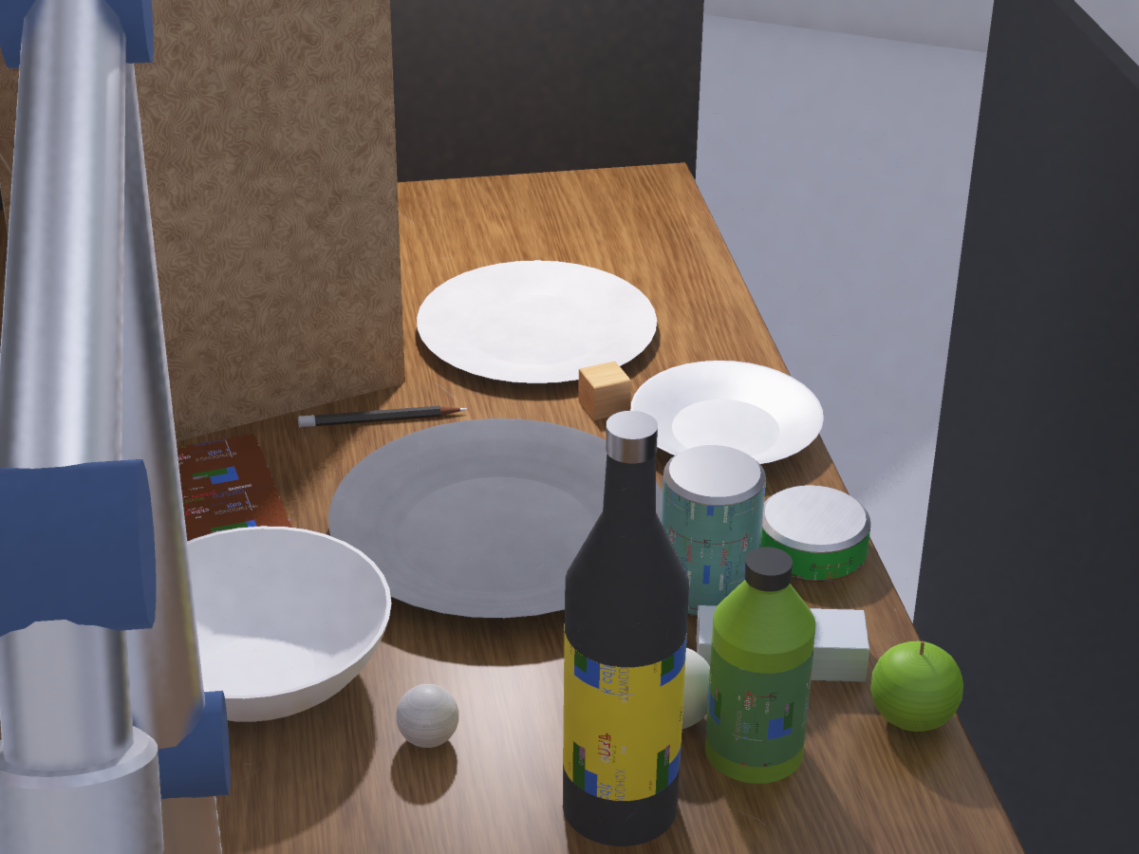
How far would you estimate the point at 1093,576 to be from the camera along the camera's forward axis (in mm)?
2013

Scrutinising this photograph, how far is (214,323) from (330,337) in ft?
0.346

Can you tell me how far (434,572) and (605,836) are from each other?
1.007ft

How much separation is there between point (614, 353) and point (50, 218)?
107.1cm

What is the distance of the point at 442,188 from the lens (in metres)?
2.107

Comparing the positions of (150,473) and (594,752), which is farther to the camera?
(594,752)

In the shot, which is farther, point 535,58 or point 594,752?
point 535,58

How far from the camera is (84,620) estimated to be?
67.9 centimetres

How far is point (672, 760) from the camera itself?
131.9 cm

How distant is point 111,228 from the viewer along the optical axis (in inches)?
31.07

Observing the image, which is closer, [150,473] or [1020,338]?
[150,473]

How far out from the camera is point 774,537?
5.132ft

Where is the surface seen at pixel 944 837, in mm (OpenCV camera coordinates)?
(244, 267, 1347)

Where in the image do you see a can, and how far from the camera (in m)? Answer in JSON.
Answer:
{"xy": [817, 531], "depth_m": 1.565}

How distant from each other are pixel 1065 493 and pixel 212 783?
3.866 feet

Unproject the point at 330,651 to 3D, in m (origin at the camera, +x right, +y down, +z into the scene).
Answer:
(-0.171, 0.161, 1.487)

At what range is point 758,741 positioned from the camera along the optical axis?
1.367 metres

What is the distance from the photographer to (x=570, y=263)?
197.9 centimetres
